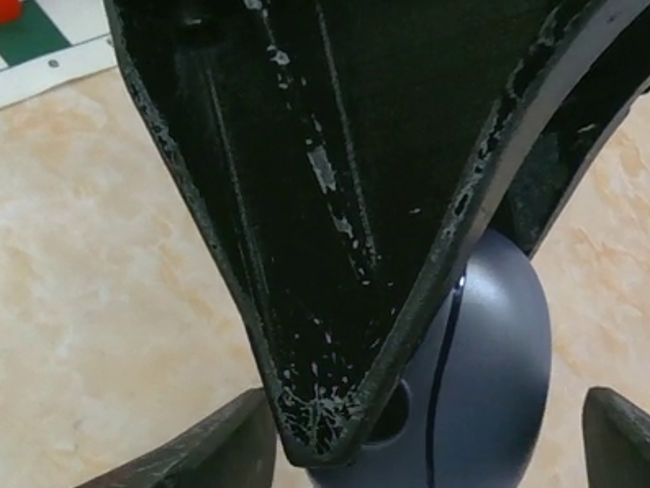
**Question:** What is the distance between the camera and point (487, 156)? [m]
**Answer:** 0.090 metres.

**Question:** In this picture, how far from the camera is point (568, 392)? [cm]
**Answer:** 43.8 centimetres.

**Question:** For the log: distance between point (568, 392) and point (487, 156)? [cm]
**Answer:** 38.9 centimetres.

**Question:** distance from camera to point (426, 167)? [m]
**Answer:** 0.098 metres.

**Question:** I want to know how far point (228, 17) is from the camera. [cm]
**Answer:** 10.6 centimetres.

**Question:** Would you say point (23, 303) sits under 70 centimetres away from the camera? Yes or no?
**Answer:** Yes.

